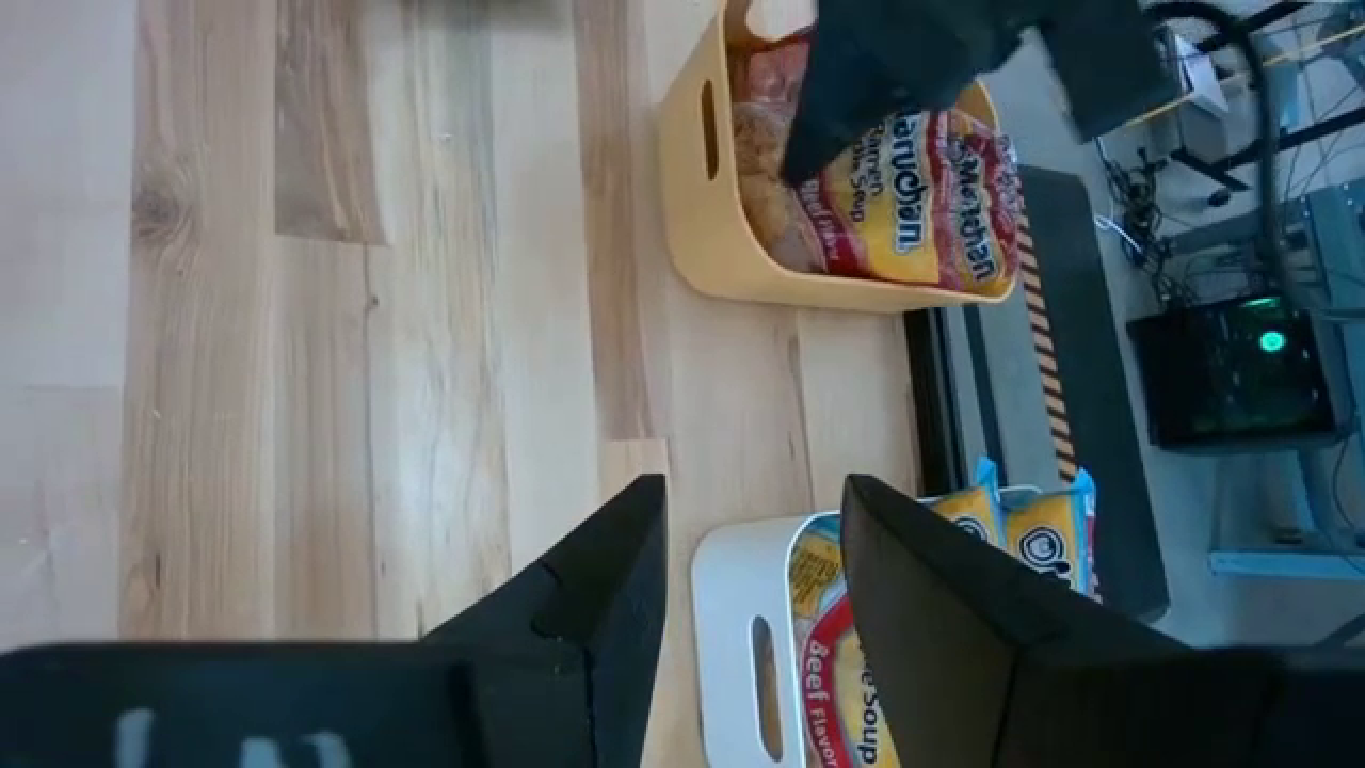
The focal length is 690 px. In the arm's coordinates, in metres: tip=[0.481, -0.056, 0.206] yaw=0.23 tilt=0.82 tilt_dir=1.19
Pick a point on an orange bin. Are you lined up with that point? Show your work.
Orange bin: at (721, 263)
Going straight down, the gripper lands at: (449, 552)
Gap right in the picture ≈ 0.099 m
Gap up in the picture ≈ 0.132 m
Picture right, in the arm's axes = (cos(yaw), sin(yaw)) = (cos(0.23), sin(0.23)) = (0.974, 0.228)
Picture up, in the arm's axes = (-sin(yaw), cos(yaw)) = (-0.228, 0.974)
Move = gap right × picture right + gap up × picture up = 0.099 × (0.974, 0.228) + 0.132 × (-0.228, 0.974) = (0.066, 0.151) m
New position = tip + move = (0.481, -0.056) + (0.066, 0.151) = (0.547, 0.095) m
Distance to move = √(0.066² + 0.151²) = 0.165 m
Lined up (within 0.02 m)? 0.165 ≥ 0.02, so no
